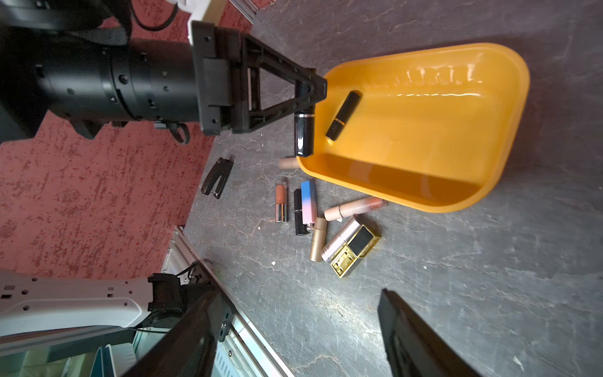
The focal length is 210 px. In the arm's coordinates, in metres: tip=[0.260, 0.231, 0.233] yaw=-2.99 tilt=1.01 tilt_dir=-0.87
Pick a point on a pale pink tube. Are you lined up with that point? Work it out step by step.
Pale pink tube: pixel (356, 207)
Spot straight below the gripper: (417, 281)
Error right in the picture ≈ -0.060 m
Error up in the picture ≈ 0.090 m
Picture right, in the arm's axes = (cos(yaw), sin(yaw)) = (cos(-2.99), sin(-2.99)) = (-0.989, -0.151)
Picture up, in the arm's axes = (-sin(yaw), cos(yaw)) = (0.151, -0.989)
Move = error right × picture right + error up × picture up = -0.060 × (-0.989, -0.151) + 0.090 × (0.151, -0.989) = (0.073, -0.080) m
New position = tip + move = (0.260, 0.231) + (0.073, -0.080) = (0.333, 0.151) m
Length of the move = √(0.073² + (-0.080)²) = 0.108 m
Lined up (within 0.02 m)? 0.108 ≥ 0.02, so no
